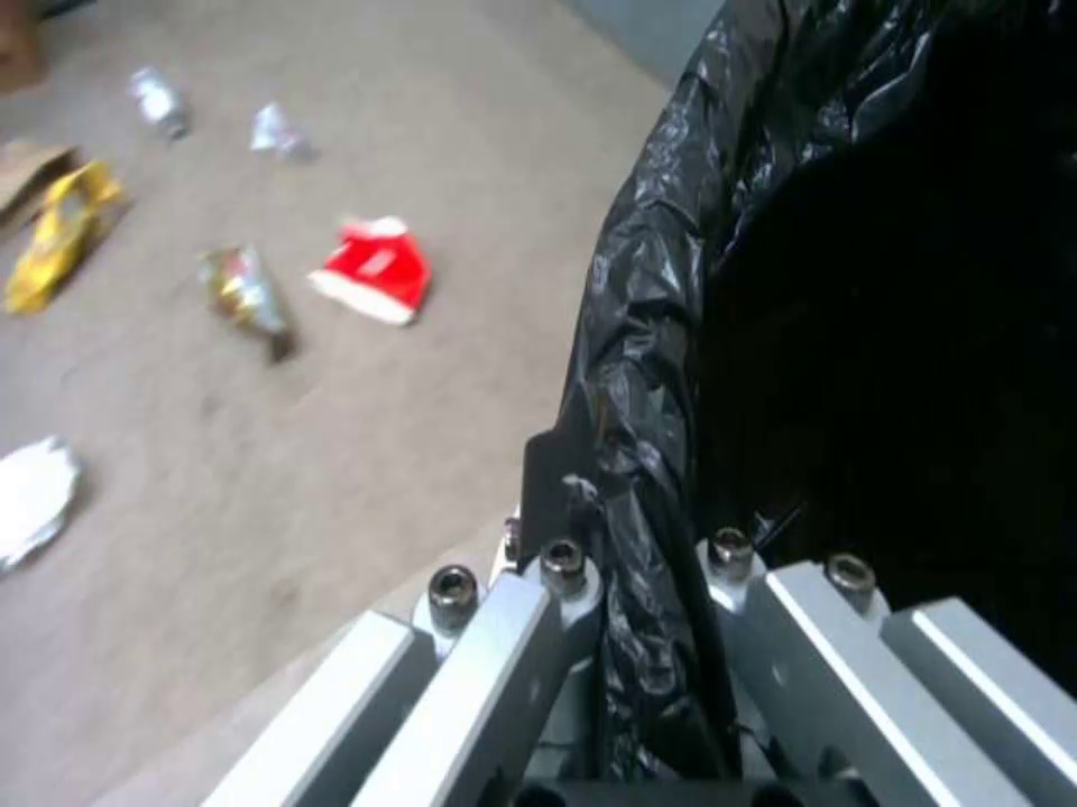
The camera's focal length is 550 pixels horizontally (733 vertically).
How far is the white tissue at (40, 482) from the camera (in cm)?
58.1
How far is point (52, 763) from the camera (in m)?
0.450
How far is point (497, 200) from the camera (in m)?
0.751
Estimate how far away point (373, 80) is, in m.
0.955
